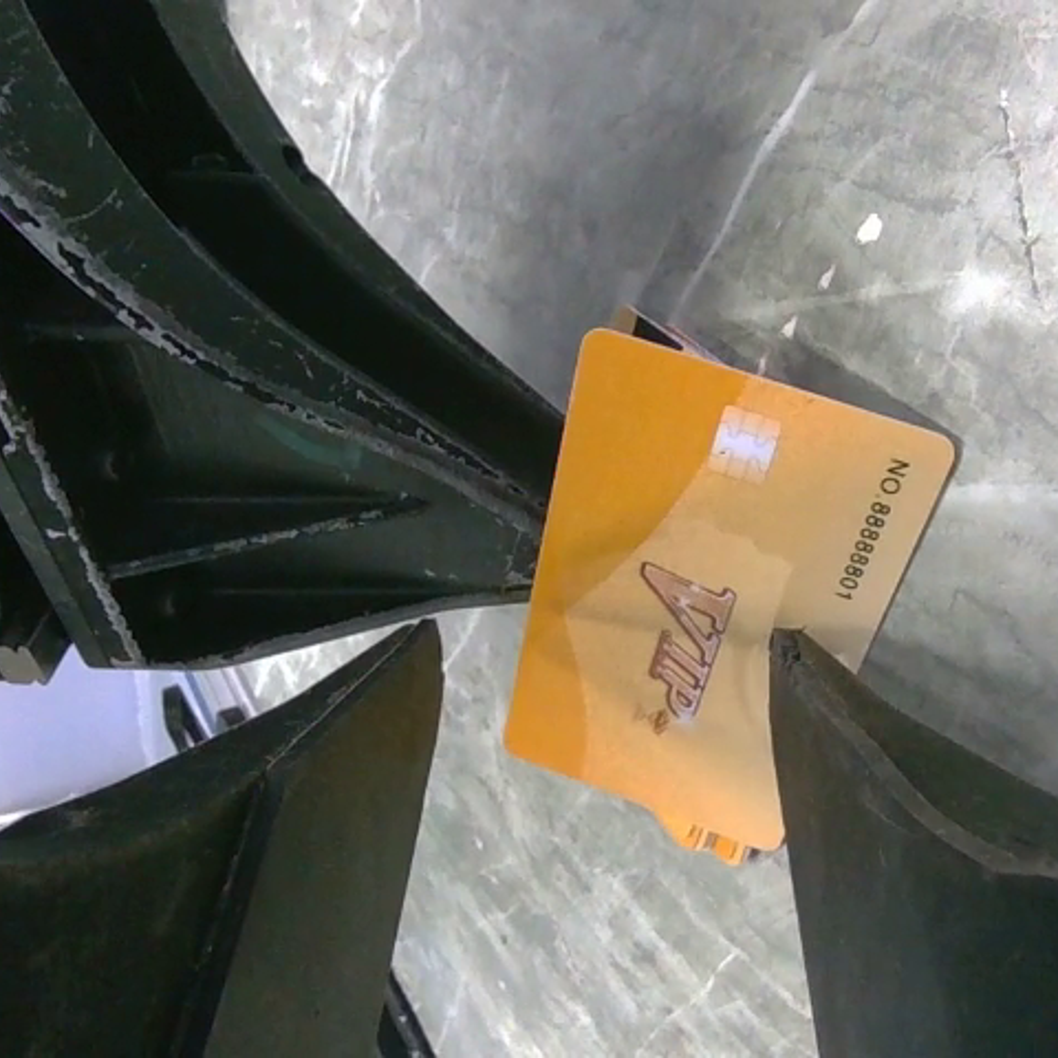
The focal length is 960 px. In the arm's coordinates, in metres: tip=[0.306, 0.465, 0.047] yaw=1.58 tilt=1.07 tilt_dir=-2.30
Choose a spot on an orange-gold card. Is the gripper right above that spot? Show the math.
Orange-gold card: pixel (746, 494)
Spot straight below the gripper: (671, 626)
Offset right in the picture ~ 0.014 m
Offset up in the picture ~ 0.025 m
Picture right, in the arm's axes = (cos(yaw), sin(yaw)) = (cos(1.58), sin(1.58)) = (-0.009, 1.000)
Picture up, in the arm's axes = (-sin(yaw), cos(yaw)) = (-1.000, -0.009)
Move = offset right * picture right + offset up * picture up = 0.014 * (-0.009, 1.000) + 0.025 * (-1.000, -0.009) = (-0.025, 0.014) m
New position = tip + move = (0.306, 0.465) + (-0.025, 0.014) = (0.281, 0.479) m
Length of the move = sqrt((-0.025)**2 + 0.014**2) = 0.029 m
Lined up (within 0.02 m)? 0.029 >= 0.02, so no
